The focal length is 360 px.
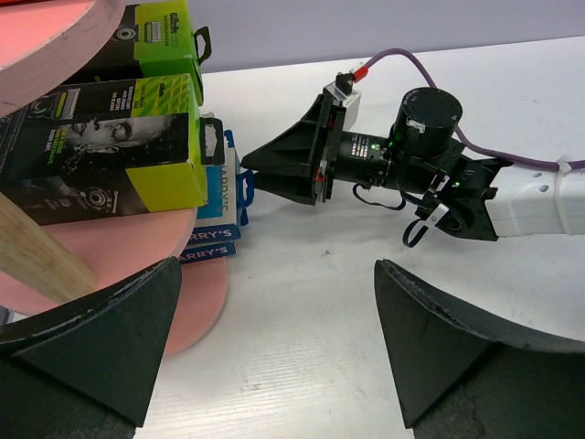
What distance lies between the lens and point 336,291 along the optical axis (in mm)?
457

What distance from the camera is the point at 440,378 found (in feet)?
0.281

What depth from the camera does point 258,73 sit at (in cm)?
68.3

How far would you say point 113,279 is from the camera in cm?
25.6

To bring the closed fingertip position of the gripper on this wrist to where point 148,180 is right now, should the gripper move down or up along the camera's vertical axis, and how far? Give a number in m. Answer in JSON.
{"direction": "up", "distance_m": 0.047}

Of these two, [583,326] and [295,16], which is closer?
[583,326]

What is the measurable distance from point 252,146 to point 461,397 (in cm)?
54.5

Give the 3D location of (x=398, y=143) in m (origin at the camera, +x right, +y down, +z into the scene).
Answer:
(0.107, -0.080, 0.357)

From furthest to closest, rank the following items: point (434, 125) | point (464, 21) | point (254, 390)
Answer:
point (464, 21) → point (254, 390) → point (434, 125)

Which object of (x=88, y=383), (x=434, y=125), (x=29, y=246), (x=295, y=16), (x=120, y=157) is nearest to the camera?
(x=88, y=383)

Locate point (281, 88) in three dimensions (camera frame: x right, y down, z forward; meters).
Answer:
(-0.016, -0.249, 0.661)

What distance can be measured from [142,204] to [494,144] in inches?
22.11

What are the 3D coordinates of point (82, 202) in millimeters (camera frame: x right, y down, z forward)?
(-151, -15, 259)

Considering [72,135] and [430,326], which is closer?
[430,326]

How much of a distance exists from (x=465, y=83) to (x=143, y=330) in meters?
0.733

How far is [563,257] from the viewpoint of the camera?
0.480 m

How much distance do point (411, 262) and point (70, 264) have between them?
0.393 meters

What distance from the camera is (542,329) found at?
43.1 centimetres

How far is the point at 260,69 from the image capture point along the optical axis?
689 millimetres

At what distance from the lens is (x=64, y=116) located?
0.265 meters

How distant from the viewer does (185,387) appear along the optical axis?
15.68 inches

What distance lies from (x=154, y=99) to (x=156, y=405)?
1.042ft

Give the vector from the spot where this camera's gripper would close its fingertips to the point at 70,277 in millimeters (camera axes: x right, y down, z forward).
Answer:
(-135, 17, 77)

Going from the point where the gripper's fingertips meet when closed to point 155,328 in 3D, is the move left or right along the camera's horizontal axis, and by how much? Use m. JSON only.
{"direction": "left", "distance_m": 0.041}

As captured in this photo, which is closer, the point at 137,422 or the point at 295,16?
the point at 137,422

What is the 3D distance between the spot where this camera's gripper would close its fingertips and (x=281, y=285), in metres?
0.318

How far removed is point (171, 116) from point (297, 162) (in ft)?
0.509
